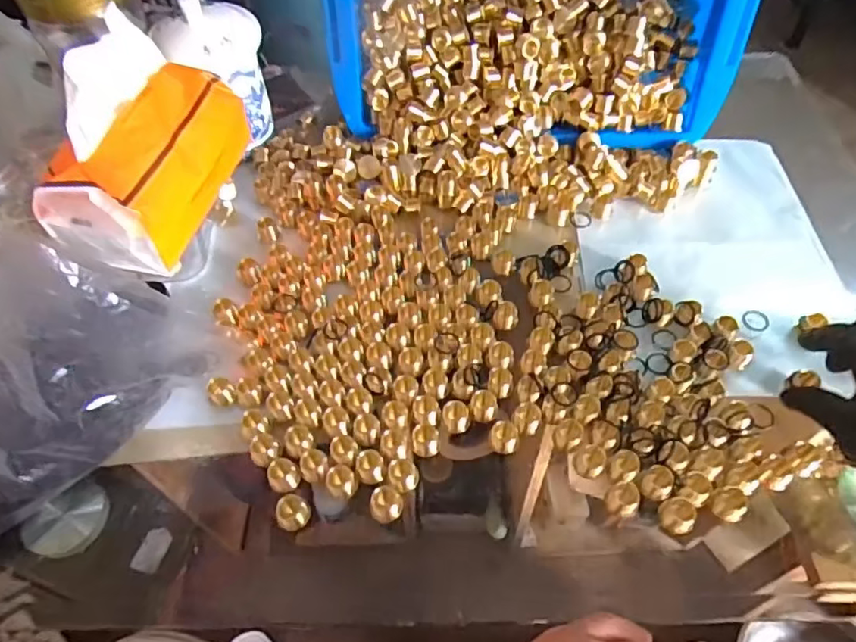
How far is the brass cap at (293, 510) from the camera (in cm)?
38.3
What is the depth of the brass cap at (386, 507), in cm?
38.5
